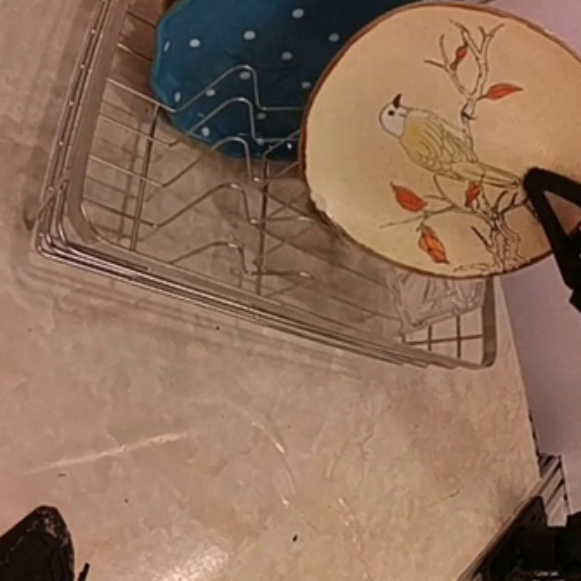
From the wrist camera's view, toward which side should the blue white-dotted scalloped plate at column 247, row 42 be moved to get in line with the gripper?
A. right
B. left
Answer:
A
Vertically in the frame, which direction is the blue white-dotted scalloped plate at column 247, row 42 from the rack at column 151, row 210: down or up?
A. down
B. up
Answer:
B
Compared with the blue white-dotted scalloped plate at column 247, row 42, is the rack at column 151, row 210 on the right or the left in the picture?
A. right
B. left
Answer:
B
